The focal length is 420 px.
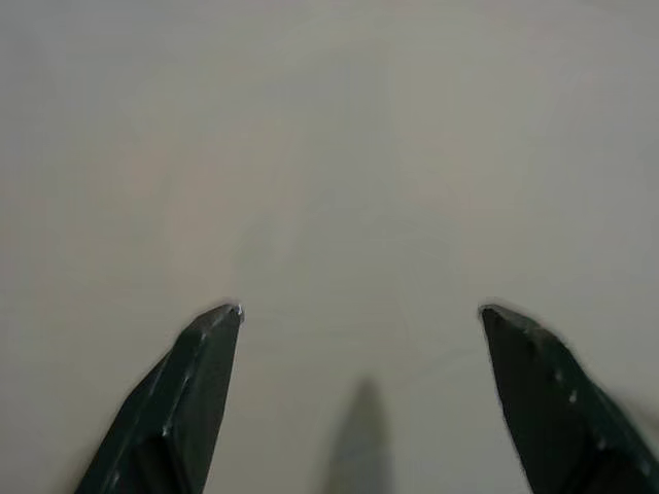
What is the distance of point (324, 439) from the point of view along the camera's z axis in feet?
0.450

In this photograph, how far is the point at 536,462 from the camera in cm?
7.8

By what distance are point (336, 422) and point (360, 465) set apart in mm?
15

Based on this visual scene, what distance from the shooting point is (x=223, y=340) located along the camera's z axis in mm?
93

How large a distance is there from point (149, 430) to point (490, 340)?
0.253 ft

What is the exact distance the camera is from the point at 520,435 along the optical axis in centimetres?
8.4

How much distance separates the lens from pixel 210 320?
90mm

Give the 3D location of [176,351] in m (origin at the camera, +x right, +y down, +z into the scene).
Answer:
(-0.029, 0.020, 0.078)

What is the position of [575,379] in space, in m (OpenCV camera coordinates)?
(0.042, 0.023, 0.072)

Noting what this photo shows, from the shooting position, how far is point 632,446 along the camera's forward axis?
6.1 cm

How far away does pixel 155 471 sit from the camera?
6.6cm

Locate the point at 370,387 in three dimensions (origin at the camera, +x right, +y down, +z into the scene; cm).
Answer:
(1.3, 5.1, 15.0)

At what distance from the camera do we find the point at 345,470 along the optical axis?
5.26 inches

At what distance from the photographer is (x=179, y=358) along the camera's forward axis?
0.076 metres

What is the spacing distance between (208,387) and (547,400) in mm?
63

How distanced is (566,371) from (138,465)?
0.072 m

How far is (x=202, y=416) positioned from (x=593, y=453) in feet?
0.213
